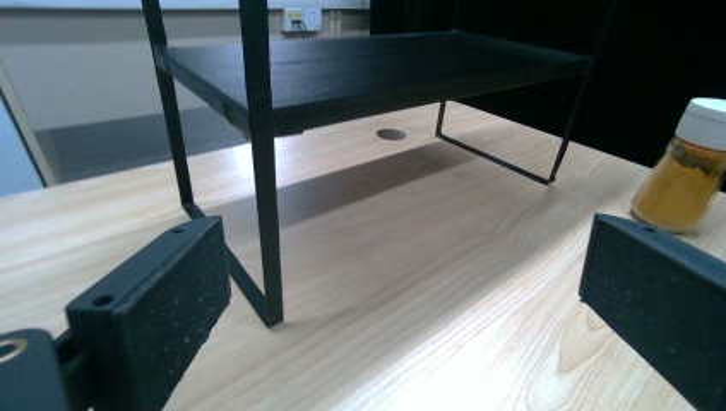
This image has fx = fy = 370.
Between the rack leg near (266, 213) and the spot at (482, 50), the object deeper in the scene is the spot at (482, 50).
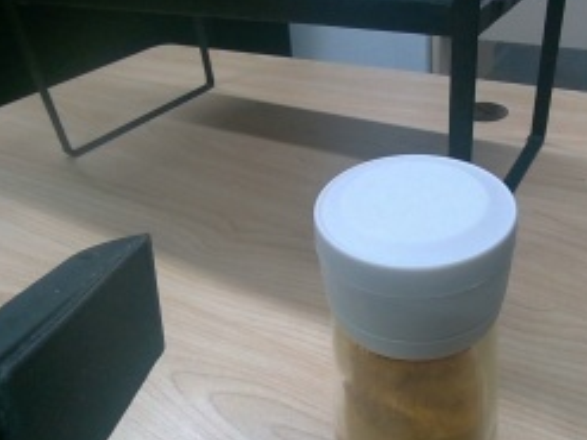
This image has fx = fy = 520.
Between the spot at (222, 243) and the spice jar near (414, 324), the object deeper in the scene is the spot at (222, 243).
